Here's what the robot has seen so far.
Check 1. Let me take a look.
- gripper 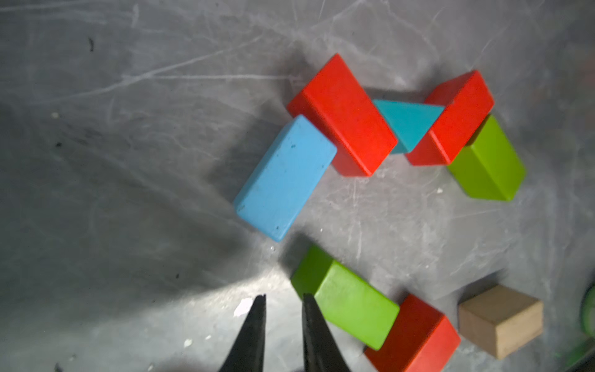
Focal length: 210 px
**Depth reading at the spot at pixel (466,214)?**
185 mm

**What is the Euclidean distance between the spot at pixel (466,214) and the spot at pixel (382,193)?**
94 mm

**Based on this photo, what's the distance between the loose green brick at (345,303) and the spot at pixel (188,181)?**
111 mm

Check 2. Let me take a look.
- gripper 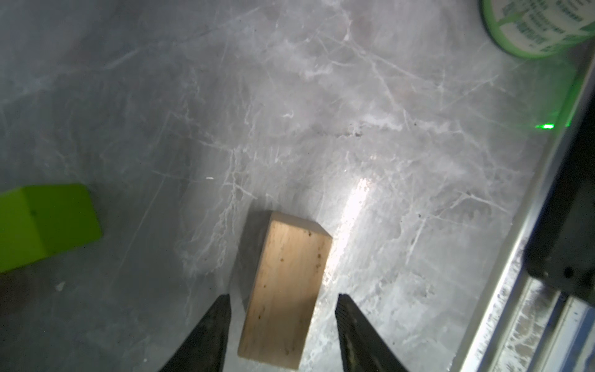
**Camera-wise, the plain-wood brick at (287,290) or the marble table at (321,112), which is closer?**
The plain-wood brick

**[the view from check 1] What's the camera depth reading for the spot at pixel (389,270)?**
163 mm

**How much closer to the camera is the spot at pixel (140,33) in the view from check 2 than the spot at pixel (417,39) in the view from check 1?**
46 mm

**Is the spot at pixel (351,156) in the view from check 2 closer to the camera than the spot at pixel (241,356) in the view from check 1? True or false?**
False

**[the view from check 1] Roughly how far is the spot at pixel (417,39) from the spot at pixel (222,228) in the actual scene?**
192 mm

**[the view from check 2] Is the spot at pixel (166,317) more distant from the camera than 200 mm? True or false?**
False

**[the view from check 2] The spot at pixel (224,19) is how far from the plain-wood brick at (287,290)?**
135 mm

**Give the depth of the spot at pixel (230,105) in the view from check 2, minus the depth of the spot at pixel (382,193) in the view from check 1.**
-41 mm

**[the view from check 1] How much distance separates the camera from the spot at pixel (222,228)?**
125 mm

